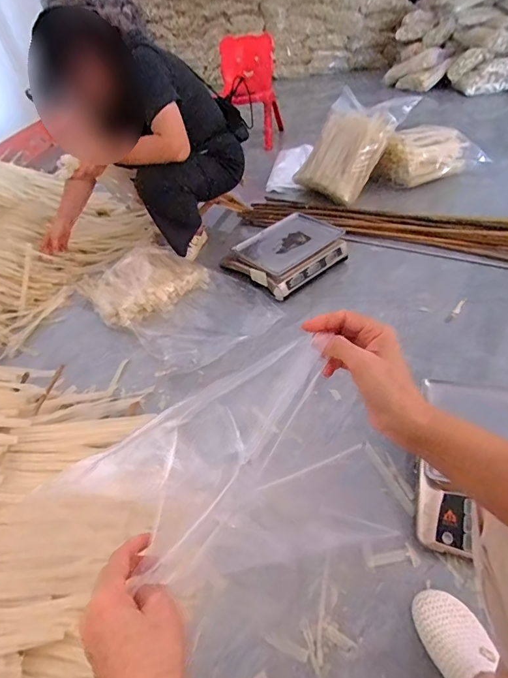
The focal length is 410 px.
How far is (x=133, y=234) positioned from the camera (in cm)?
165.7

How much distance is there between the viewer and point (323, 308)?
4.173 ft

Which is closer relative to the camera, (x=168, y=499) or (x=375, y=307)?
(x=168, y=499)

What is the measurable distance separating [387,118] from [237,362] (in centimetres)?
119.8

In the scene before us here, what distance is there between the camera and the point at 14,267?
1.41m

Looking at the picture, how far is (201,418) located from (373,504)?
46.7 centimetres

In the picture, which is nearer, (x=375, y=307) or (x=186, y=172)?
(x=375, y=307)

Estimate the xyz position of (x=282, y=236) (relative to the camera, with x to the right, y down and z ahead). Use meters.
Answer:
(0.098, -0.349, 1.376)

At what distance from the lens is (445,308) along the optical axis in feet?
3.87

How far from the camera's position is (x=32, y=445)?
87.2 centimetres

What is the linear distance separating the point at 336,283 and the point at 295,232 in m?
0.23

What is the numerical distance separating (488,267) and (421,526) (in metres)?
0.91

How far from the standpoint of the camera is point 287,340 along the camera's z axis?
3.993 feet

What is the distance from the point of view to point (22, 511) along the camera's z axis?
2.573 feet

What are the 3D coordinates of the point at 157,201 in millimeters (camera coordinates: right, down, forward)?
(-327, -466, 1379)

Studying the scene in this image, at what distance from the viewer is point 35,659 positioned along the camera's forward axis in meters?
0.64

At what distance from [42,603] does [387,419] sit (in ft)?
2.29

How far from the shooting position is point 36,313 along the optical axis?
1362mm

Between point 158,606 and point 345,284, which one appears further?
point 345,284

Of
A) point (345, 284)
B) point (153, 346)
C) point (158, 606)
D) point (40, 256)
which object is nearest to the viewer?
point (158, 606)

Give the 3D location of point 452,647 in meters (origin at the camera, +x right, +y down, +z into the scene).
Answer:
(0.291, 0.452, 0.592)

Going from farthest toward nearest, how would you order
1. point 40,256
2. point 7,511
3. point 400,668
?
1. point 40,256
2. point 7,511
3. point 400,668

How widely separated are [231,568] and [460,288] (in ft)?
3.32
